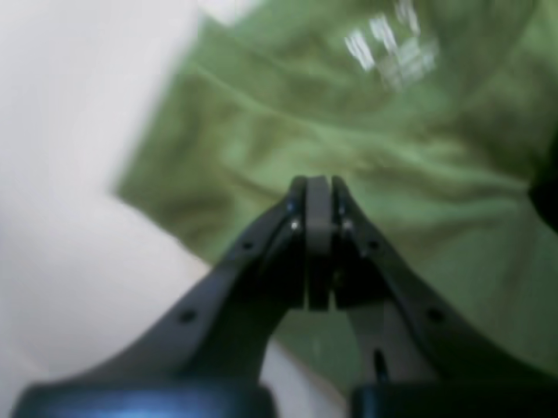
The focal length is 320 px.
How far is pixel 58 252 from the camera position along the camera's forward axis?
200 millimetres

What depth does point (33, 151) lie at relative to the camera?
19.4cm

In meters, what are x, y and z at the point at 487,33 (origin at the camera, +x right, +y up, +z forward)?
(0.101, 0.085, 0.142)

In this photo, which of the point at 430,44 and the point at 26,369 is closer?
the point at 430,44

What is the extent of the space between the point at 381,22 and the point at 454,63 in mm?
41

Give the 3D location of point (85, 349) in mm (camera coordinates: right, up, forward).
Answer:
(-117, -86, 206)

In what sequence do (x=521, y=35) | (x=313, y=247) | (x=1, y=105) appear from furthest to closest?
(x=1, y=105), (x=521, y=35), (x=313, y=247)

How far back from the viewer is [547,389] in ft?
0.12

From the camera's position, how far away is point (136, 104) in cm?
17.7

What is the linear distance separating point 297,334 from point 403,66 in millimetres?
156

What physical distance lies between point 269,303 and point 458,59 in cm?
14.8

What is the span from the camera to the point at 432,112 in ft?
0.50

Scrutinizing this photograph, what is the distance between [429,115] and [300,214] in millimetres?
103

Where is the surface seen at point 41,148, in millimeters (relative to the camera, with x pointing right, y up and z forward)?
(-132, 34, 192)

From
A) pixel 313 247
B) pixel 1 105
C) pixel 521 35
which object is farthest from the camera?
pixel 1 105

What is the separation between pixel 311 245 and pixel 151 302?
0.14 metres

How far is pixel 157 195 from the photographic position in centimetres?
18.3

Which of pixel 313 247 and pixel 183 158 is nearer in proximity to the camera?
pixel 313 247

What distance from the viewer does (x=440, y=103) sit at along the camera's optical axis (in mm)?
152

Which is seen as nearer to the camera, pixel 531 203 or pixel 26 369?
pixel 531 203

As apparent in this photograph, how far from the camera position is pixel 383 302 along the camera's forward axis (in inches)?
2.73

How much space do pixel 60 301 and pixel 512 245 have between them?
26.3 centimetres

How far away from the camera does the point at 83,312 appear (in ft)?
0.67
